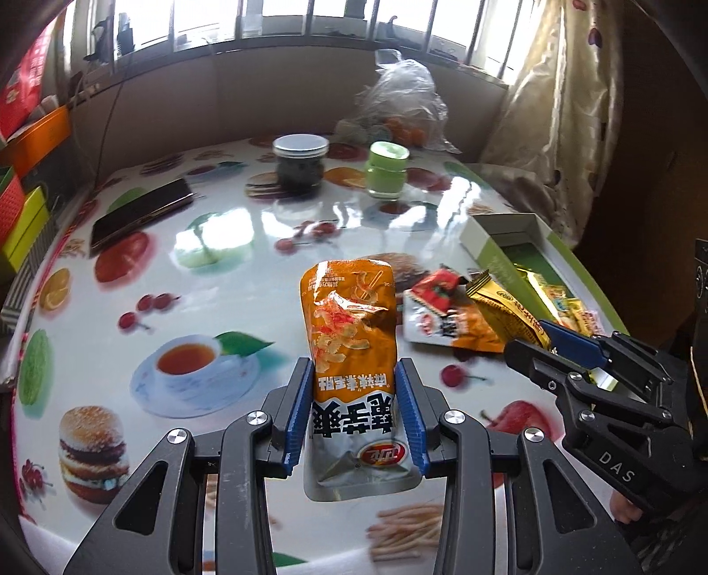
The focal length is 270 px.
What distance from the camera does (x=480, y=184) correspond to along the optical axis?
42.7 centimetres

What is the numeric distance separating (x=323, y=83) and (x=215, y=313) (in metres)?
0.515

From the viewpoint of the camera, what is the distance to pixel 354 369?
115 millimetres

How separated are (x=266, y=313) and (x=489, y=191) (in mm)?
423

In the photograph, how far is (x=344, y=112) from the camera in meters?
0.494

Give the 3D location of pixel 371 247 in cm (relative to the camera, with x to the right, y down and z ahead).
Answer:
(2.0, -5.0, 27.5)

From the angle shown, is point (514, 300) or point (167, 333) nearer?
point (514, 300)

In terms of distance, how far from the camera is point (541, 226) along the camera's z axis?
310 millimetres

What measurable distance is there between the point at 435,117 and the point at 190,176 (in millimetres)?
431

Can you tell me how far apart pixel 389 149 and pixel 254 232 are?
196 millimetres

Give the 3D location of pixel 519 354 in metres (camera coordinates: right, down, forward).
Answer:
(0.093, 0.032, 0.128)

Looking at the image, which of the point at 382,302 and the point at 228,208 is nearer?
the point at 382,302

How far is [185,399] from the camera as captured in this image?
157 millimetres

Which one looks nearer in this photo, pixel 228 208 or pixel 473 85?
pixel 228 208

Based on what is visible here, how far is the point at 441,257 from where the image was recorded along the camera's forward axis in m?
0.280

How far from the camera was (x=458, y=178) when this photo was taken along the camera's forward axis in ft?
1.387

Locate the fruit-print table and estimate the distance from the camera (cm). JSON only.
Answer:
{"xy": [221, 247], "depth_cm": 25.2}

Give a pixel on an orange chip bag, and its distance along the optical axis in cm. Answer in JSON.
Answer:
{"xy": [349, 353], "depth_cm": 11.9}

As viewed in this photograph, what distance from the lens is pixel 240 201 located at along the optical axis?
0.305 metres
